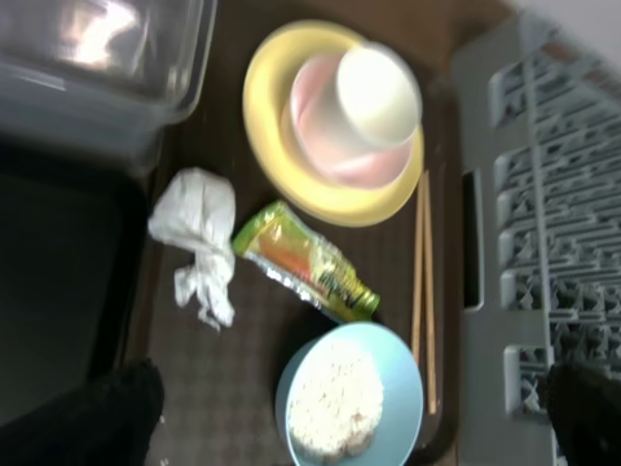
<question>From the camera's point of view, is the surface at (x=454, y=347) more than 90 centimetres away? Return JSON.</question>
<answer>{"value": false}</answer>
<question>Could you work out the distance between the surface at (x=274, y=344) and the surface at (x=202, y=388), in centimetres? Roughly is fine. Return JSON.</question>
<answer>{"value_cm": 6}</answer>
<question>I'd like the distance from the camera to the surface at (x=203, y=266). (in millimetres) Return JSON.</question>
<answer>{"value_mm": 297}</answer>
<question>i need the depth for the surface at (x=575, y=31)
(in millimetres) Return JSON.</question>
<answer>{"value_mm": 607}</answer>
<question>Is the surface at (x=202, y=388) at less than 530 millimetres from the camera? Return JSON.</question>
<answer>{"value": true}</answer>
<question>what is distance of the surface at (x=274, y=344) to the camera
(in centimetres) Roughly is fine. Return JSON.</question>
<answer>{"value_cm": 33}</answer>
